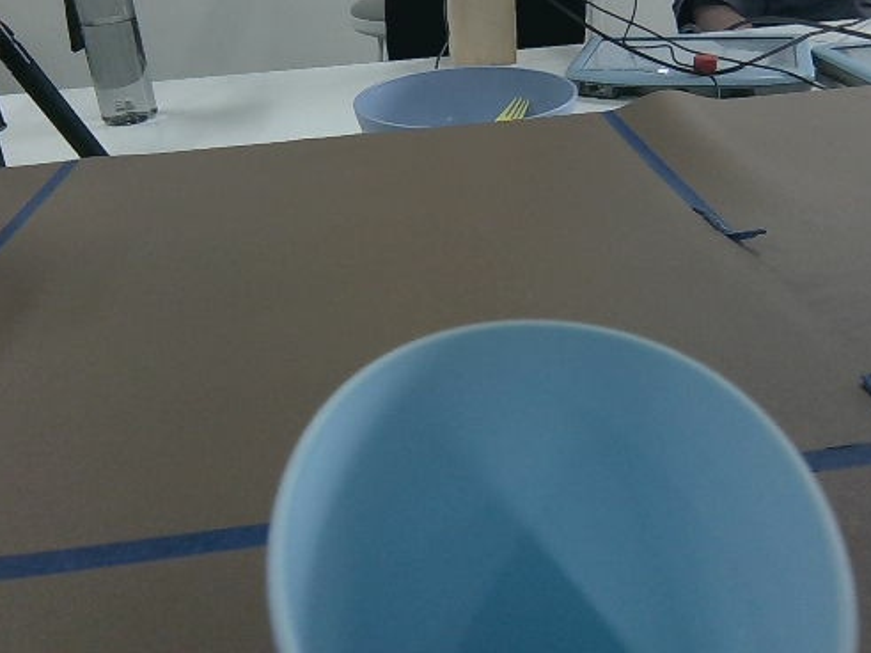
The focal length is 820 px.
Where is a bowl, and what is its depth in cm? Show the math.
Location: (451, 94)
Opposite edges: (353, 105), (574, 86)
Apparent size = √((574 - 353)² + (105 - 86)²) = 222 px
Real size ≈ 19.7 cm
Depth = focal length × real size / apparent size = 820 × 19.7 / 222 = 72.8 cm
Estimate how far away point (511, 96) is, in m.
0.796
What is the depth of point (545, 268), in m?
0.411
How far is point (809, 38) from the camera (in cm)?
114.4
